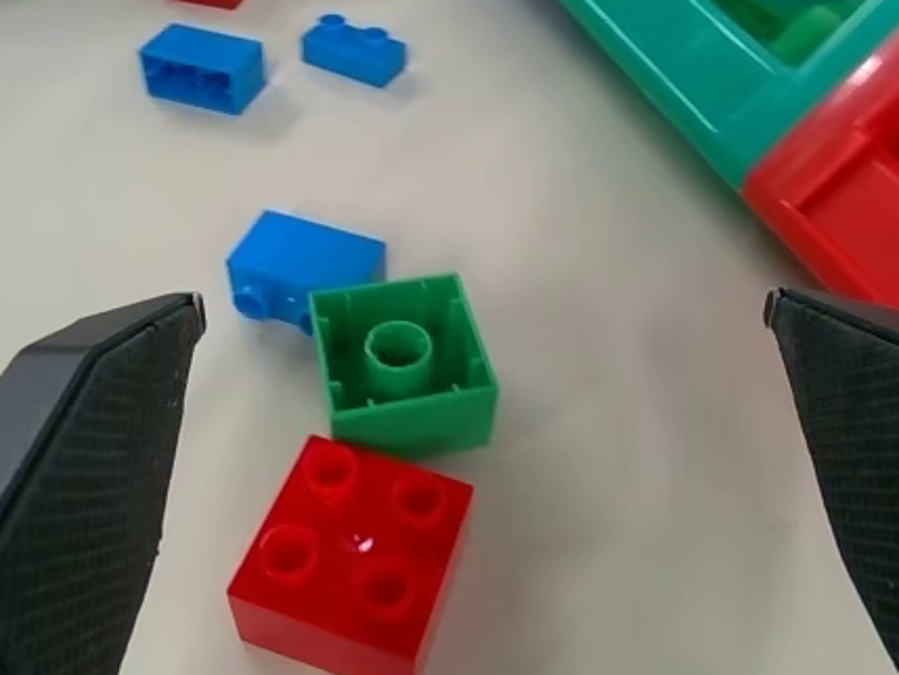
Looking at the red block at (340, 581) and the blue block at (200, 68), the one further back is the blue block.
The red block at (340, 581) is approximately 31 millimetres in width.
